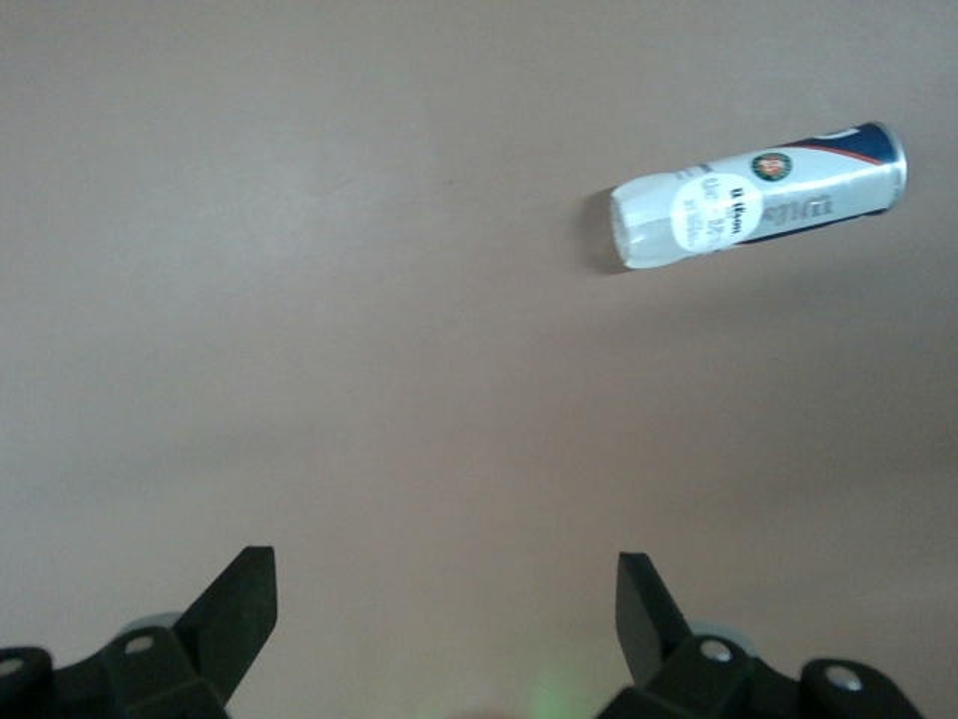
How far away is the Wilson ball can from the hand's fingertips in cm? Close to 40.4 centimetres.
